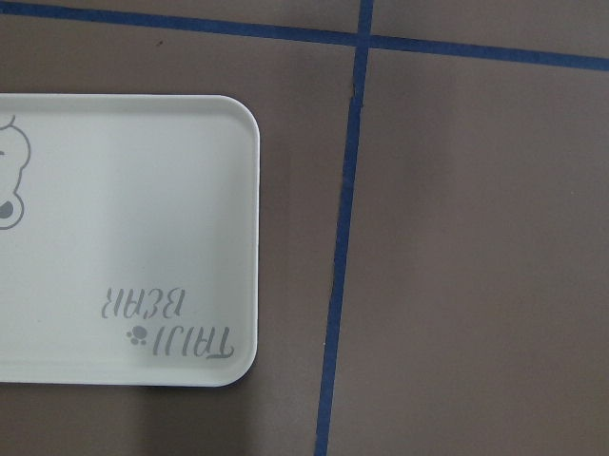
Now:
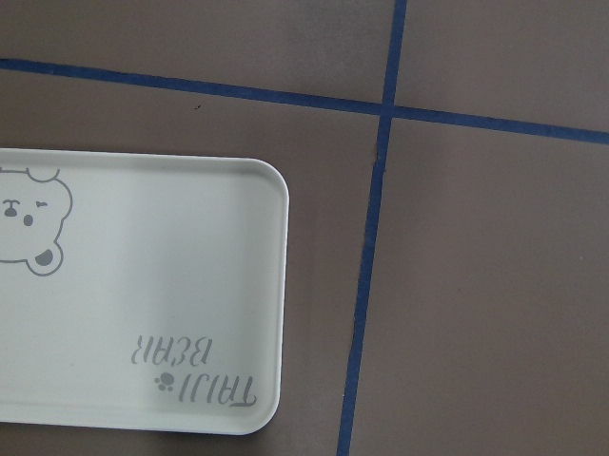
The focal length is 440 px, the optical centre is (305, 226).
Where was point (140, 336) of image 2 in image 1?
[109, 289]
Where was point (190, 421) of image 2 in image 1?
[166, 374]
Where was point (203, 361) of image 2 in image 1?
[176, 313]
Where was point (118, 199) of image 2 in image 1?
[79, 144]
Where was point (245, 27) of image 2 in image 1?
out of view
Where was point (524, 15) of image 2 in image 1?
out of view
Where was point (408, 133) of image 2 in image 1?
[387, 64]
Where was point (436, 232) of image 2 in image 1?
[418, 170]
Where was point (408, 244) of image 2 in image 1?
[389, 184]
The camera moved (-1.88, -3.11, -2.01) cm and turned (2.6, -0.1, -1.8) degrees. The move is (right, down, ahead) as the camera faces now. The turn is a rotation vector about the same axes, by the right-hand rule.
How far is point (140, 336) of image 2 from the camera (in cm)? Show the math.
Same point in image 1: (109, 289)
Lens distortion: small
Without the rotation = (109, 289) rotated by (-2.6, 0.1, 1.8) degrees = (106, 303)
Shift in x = 106 − 140 = -34 px
Pixels from centre = 106 − 305 = -199 px
Depth = (focal length × move right − pixels from centre × move ahead) / shift = (440 × (-1.88) − (-199) × (-2.01)) / (-34) = (-827.2 − 399.99) / (-34) = -1227.19 / (-34) = 36.1 cm
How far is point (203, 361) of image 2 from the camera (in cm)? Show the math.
Same point in image 1: (176, 313)
Lens distortion: small
Without the rotation = (176, 313) rotated by (-2.6, 0.1, 1.8) degrees = (173, 330)
Shift in y = 330 − 361 = -31 px
Pixels from centre = 330 − 226 = 104 px
Depth = (focal length × move down − pixels from centre × move ahead) / shift = (440 × (-3.11) − 104 × (-2.01)) / (-31) = (-1368.4 − (-209.04)) / (-31) = -1159.36 / (-31) = 37.4 cm
